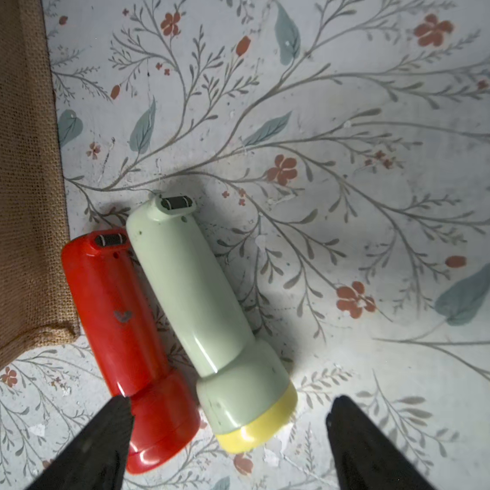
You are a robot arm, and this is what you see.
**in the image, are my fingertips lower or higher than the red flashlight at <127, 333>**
Lower.

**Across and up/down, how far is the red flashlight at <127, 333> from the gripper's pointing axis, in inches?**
Left by 2.3 in, down by 0.8 in.

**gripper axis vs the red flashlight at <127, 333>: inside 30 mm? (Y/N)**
N.

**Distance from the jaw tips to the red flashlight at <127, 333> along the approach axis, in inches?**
2.3 in.

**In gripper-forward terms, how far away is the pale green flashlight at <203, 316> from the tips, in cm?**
5.0 cm.

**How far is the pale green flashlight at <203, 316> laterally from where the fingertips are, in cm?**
Left by 1.6 cm.

